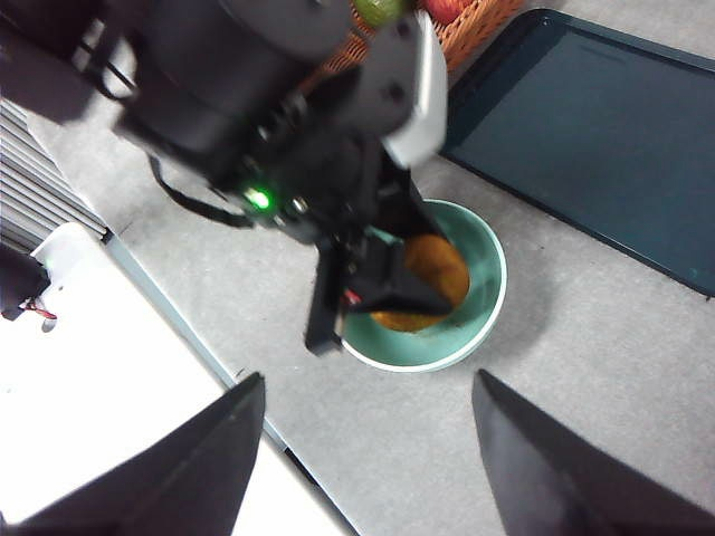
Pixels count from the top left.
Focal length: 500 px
- planar fingertip move to the flat black rectangular tray at column 603, row 122: right by 180 millimeters and up by 35 millimeters
- in-hand camera vertical offset from the tool axis to the brown wicker basket at column 476, row 29: up by 104 millimeters
- the brownish-orange fruit at column 434, row 271 L-R distance from jaws: right by 39 millimeters
- side offset from the gripper to the brown wicker basket at column 476, row 29: right by 91 millimeters
- the flat black rectangular tray at column 603, row 122 along-axis offset from the gripper tips: 294 millimeters
